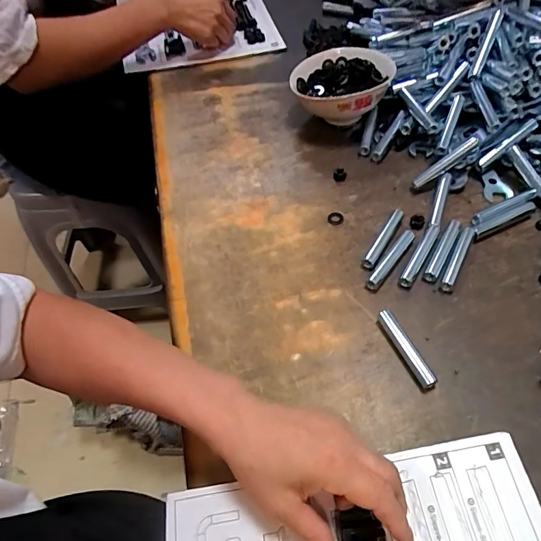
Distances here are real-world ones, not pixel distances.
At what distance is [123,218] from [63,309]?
2.314ft

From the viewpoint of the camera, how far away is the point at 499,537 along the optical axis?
0.881 feet

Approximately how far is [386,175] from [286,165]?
13.6cm

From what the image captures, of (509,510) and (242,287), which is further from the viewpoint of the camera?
(242,287)

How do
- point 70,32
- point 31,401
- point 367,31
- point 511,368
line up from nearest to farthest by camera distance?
point 511,368 < point 70,32 < point 367,31 < point 31,401

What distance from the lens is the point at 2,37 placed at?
60.0 centimetres

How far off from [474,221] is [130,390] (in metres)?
0.43

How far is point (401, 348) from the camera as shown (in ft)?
1.28

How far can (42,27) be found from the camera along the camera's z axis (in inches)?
25.48

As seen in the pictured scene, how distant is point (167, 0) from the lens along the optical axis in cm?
71.1

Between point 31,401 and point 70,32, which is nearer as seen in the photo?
point 70,32

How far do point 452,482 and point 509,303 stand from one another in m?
0.23

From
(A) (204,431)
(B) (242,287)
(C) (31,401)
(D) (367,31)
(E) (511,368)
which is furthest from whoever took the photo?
(C) (31,401)

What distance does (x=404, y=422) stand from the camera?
359 mm

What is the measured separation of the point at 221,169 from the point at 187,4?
30.0cm

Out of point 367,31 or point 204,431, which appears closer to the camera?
point 204,431

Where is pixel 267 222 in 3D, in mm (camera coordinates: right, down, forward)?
(-1, -55, 523)

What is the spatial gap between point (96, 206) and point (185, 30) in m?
0.42

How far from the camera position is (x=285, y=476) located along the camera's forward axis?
0.25 m

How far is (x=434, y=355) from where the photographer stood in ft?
1.31

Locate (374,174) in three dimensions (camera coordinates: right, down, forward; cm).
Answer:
(14.4, -12.6, 57.3)

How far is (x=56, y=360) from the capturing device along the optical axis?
31.0 centimetres

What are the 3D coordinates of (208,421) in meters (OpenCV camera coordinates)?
(-0.042, 0.106, 0.275)
